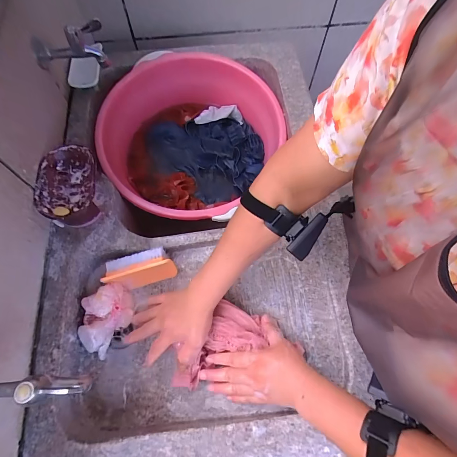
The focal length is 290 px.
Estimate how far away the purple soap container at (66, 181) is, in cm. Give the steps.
Edge pixels: (72, 144), (72, 227)
Real size parallel to the image plane ≈ 15.7 cm
Apparent size = 227 - 144 = 83 px
Depth = focal length · real size / apparent size = 290 · 15.7 / 83 = 54.9 cm
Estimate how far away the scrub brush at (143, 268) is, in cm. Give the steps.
Edge pixels: (100, 281), (172, 260)
Real size parallel to the image plane ≈ 14.8 cm
Apparent size = √((172 - 100)² + (281 - 260)²) = 75 px
Depth = focal length · real size / apparent size = 290 · 14.8 / 75 = 57.2 cm
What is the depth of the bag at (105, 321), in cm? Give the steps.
Edge pixels: (103, 285), (103, 360)
Real size parallel to the image plane ≈ 14.2 cm
Apparent size = 360 - 285 = 75 px
Depth = focal length · real size / apparent size = 290 · 14.2 / 75 = 54.9 cm
